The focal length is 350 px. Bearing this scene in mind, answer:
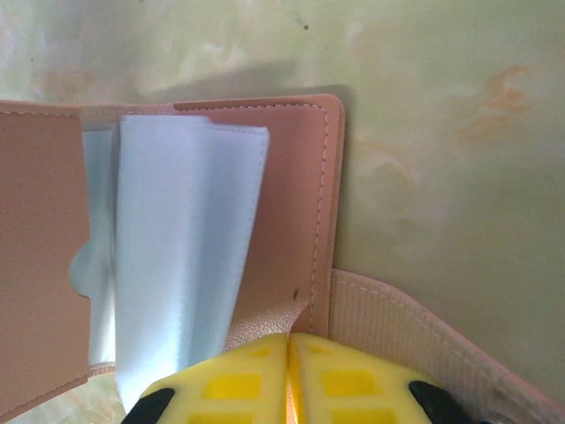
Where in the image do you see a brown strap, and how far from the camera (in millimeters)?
(415, 327), 74 millimeters

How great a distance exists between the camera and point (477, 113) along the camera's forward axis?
0.065 metres

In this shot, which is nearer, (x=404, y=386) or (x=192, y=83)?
(x=404, y=386)

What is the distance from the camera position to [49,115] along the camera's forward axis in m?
0.079

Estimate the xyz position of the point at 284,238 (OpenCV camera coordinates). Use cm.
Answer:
(0.0, 0.7, 8.8)

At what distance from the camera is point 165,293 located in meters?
0.085

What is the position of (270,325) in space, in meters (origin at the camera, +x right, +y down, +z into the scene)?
(-0.004, 0.031, 0.094)

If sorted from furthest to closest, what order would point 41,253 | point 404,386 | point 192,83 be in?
point 192,83, point 41,253, point 404,386

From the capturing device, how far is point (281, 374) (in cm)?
6.8

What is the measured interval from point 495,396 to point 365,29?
0.080 m

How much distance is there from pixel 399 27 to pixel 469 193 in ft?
0.121

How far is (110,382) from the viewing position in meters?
0.160

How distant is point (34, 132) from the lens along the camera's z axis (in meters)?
0.076

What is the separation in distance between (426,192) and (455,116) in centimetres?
1.6

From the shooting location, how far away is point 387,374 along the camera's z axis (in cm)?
6.7

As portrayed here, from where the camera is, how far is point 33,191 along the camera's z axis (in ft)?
0.256

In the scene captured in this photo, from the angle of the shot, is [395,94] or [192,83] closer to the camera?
[395,94]

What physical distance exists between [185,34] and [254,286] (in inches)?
3.15
